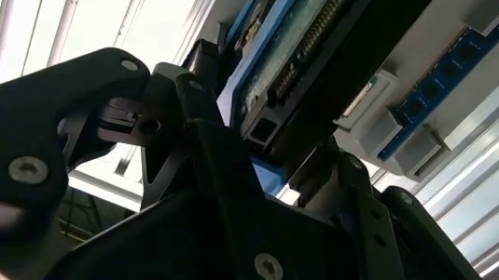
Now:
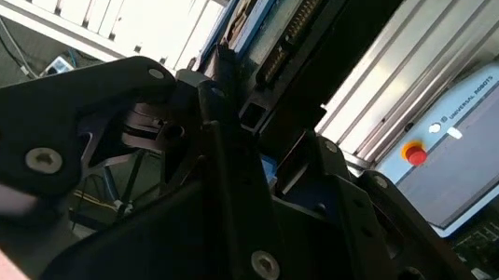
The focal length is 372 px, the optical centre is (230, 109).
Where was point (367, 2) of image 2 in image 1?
moved
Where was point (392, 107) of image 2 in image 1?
out of view
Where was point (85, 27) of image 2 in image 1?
out of view
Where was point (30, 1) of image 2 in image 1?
out of view
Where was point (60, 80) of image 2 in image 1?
on the gripper
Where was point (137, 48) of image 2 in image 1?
hidden
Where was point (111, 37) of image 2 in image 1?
hidden
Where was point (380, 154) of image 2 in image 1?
out of view
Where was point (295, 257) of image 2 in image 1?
on the gripper
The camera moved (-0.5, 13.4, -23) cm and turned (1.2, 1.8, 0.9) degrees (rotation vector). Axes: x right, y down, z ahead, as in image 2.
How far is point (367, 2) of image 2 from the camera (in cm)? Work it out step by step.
In image 1: it moved, so can't triangulate
Estimated depth ≈ 11.0 cm
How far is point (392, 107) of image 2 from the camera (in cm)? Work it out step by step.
In image 1: out of view, so can't triangulate
Estimated depth ≈ 59.2 cm
